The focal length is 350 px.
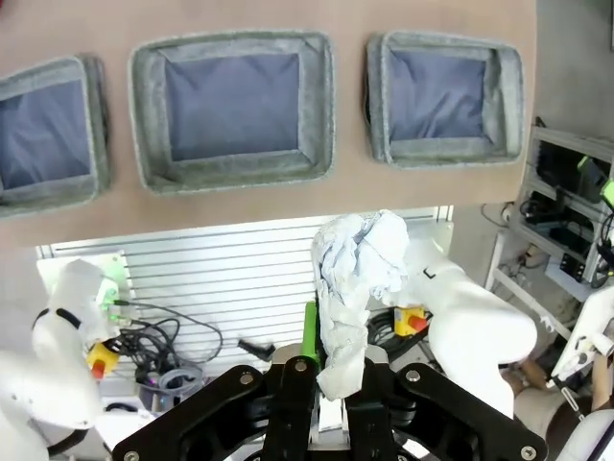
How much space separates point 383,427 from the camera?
0.274 feet

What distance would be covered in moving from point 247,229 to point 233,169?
0.228m

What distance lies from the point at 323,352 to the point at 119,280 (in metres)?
0.757

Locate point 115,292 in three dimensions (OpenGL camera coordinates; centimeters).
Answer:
(-45.5, -13.3, -72.2)

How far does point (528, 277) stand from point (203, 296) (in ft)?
7.567

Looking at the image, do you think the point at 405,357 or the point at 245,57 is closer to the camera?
the point at 245,57

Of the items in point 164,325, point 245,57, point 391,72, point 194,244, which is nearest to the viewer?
point 245,57

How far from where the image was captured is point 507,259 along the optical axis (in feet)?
6.741

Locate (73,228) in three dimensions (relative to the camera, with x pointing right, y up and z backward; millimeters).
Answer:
(-426, 13, -527)

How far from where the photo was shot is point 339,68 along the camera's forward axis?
521 millimetres

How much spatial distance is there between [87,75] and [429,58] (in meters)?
0.547

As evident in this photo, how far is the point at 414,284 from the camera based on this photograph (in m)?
0.754

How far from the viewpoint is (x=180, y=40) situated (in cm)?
40.1

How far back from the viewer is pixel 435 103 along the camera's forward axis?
1.871 feet

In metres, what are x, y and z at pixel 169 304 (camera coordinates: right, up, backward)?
(-0.342, -0.169, -0.792)

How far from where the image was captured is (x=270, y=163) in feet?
1.837

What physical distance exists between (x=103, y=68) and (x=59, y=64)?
3.01 inches

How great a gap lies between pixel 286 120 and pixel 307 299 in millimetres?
490

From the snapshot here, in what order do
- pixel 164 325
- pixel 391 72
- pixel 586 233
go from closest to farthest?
pixel 391 72 < pixel 164 325 < pixel 586 233

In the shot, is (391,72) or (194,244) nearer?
(391,72)

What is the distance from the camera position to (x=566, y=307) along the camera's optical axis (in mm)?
2516

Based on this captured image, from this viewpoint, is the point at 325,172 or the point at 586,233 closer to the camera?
the point at 325,172

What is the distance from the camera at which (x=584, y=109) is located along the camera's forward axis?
5.738 ft
